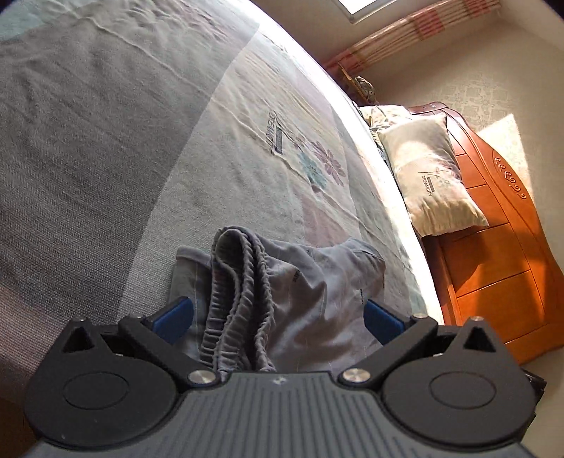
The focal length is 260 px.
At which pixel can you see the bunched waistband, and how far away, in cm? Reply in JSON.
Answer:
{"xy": [240, 299], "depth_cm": 15.4}

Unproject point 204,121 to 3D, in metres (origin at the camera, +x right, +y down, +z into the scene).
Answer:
(-0.078, -0.122, 0.249)

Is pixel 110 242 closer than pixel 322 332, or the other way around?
pixel 110 242

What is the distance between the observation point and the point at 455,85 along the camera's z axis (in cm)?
150.9

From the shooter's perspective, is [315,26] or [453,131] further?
[315,26]

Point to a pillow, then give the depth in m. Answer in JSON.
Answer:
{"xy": [430, 183], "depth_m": 0.982}

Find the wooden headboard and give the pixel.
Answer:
(511, 247)

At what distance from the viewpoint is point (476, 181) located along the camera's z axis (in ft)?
3.509

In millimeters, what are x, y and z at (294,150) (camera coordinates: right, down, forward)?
(25, -138, 402)

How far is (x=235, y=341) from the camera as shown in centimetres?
13.9

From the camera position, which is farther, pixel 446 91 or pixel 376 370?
pixel 446 91

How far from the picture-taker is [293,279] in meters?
0.201

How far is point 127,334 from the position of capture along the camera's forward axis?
0.256ft

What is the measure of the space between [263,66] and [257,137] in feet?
0.911

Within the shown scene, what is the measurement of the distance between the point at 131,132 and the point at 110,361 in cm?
18.1

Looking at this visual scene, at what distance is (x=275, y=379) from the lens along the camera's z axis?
6.0cm

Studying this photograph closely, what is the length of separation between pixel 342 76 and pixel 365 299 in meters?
2.089

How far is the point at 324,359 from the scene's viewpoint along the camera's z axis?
213mm

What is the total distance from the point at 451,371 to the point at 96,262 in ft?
0.566

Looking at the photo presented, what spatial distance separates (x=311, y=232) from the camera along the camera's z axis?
327 millimetres
